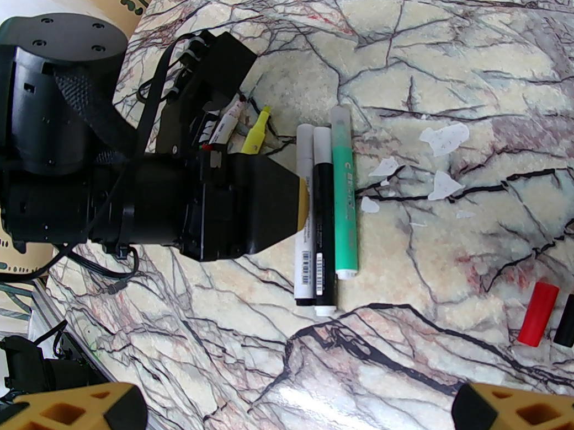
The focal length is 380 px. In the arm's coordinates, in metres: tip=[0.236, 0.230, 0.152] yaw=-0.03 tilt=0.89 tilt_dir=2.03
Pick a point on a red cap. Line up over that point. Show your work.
Red cap: pixel (545, 294)
Spot straight below the gripper: (428, 334)
Error right in the picture ≈ 0.077 m
Error up in the picture ≈ 0.018 m
Picture right, in the arm's axes = (cos(yaw), sin(yaw)) = (cos(-0.03), sin(-0.03)) = (1.000, -0.030)
Picture up, in the arm's axes = (-sin(yaw), cos(yaw)) = (0.030, 1.000)
Move = error right × picture right + error up × picture up = 0.077 × (1.000, -0.030) + 0.018 × (0.030, 1.000) = (0.078, 0.016) m
New position = tip + move = (0.236, 0.230) + (0.078, 0.016) = (0.314, 0.246) m
Distance to move = √(0.078² + 0.016²) = 0.080 m
Already lined up (within 0.02 m)? 0.080 ≥ 0.02, so no
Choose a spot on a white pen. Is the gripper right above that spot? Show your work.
White pen: pixel (304, 284)
Spot straight below the gripper: (428, 334)
Error right in the picture ≈ -0.085 m
Error up in the picture ≈ 0.038 m
Picture right, in the arm's axes = (cos(yaw), sin(yaw)) = (cos(-0.03), sin(-0.03)) = (1.000, -0.030)
Picture up, in the arm's axes = (-sin(yaw), cos(yaw)) = (0.030, 1.000)
Move = error right × picture right + error up × picture up = -0.085 × (1.000, -0.030) + 0.038 × (0.030, 1.000) = (-0.084, 0.041) m
New position = tip + move = (0.236, 0.230) + (-0.084, 0.041) = (0.152, 0.271) m
Distance to move = √((-0.084)² + 0.041²) = 0.093 m
Lined up (within 0.02 m)? 0.093 ≥ 0.02, so no
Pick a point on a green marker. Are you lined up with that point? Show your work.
Green marker: pixel (341, 137)
Spot straight below the gripper: (428, 334)
Error right in the picture ≈ -0.054 m
Error up in the picture ≈ 0.146 m
Picture right, in the arm's axes = (cos(yaw), sin(yaw)) = (cos(-0.03), sin(-0.03)) = (1.000, -0.030)
Picture up, in the arm's axes = (-sin(yaw), cos(yaw)) = (0.030, 1.000)
Move = error right × picture right + error up × picture up = -0.054 × (1.000, -0.030) + 0.146 × (0.030, 1.000) = (-0.050, 0.148) m
New position = tip + move = (0.236, 0.230) + (-0.050, 0.148) = (0.186, 0.378) m
Distance to move = √((-0.050)² + 0.148²) = 0.156 m
Lined up (within 0.02 m)? 0.156 ≥ 0.02, so no
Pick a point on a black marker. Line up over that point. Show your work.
Black marker: pixel (324, 206)
Spot straight below the gripper: (428, 334)
Error right in the picture ≈ -0.070 m
Error up in the picture ≈ 0.094 m
Picture right, in the arm's axes = (cos(yaw), sin(yaw)) = (cos(-0.03), sin(-0.03)) = (1.000, -0.030)
Picture up, in the arm's axes = (-sin(yaw), cos(yaw)) = (0.030, 1.000)
Move = error right × picture right + error up × picture up = -0.070 × (1.000, -0.030) + 0.094 × (0.030, 1.000) = (-0.067, 0.096) m
New position = tip + move = (0.236, 0.230) + (-0.067, 0.096) = (0.169, 0.326) m
Distance to move = √((-0.067)² + 0.096²) = 0.117 m
Already lined up (within 0.02 m)? 0.117 ≥ 0.02, so no
